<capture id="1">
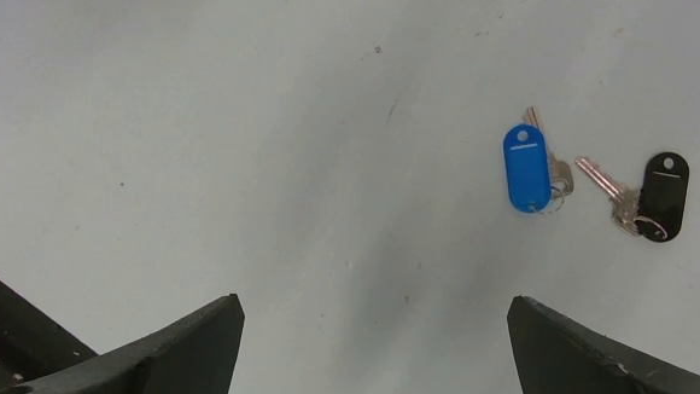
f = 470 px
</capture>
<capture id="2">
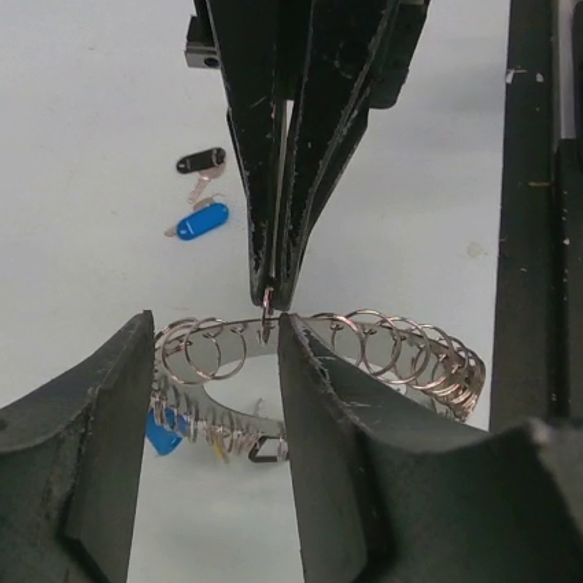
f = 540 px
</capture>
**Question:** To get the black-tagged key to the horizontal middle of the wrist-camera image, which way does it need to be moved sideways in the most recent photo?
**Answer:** right

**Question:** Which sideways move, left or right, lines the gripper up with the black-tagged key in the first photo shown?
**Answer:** right

